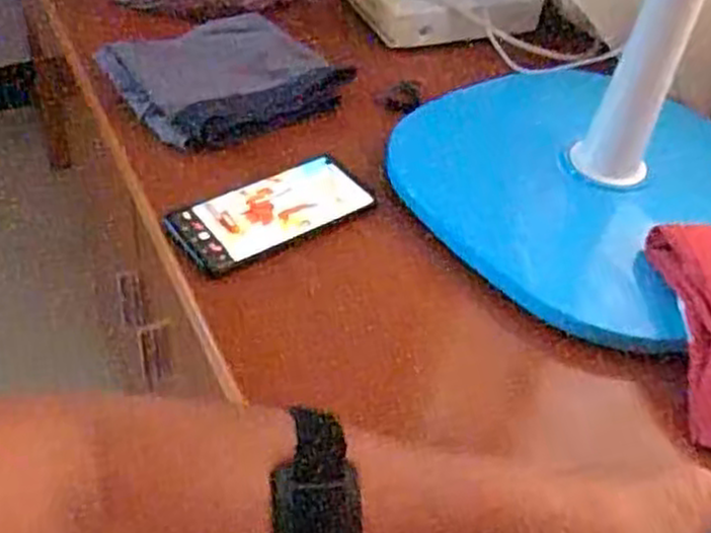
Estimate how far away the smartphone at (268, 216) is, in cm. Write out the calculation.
Opposite edges: (181, 252), (359, 183)
True span across the view ≈ 15.1 cm
Span in the image = √((359 − 181)² + (252 − 183)²) = 191 px
Focal length ≈ 770 px
Distance from the camera = focal length × true span ÷ span in the image = 770 × 15.1 ÷ 191 = 60.9 cm
